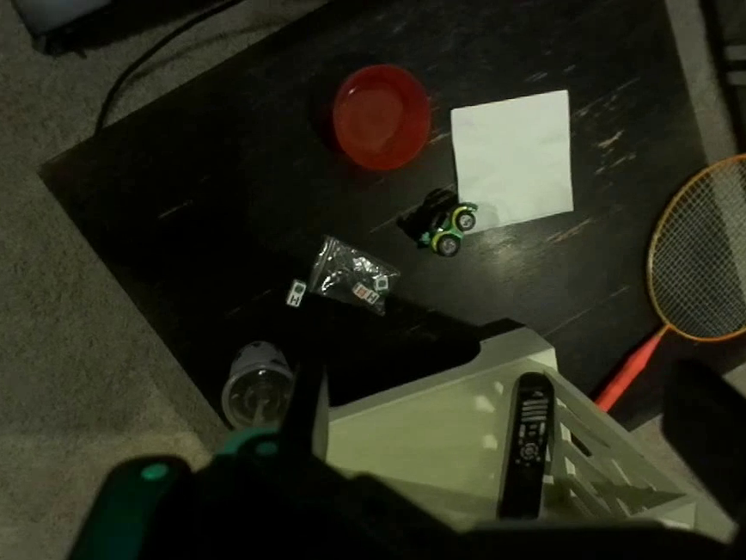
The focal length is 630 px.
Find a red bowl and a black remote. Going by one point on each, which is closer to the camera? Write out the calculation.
Red bowl: pixel (381, 118), depth ~ 80.5 cm
Black remote: pixel (530, 439), depth ~ 89.0 cm
Depths: 80.5 < 89.0
Answer: red bowl
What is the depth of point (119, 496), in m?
0.102
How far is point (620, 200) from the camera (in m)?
0.926
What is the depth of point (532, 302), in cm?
95.1
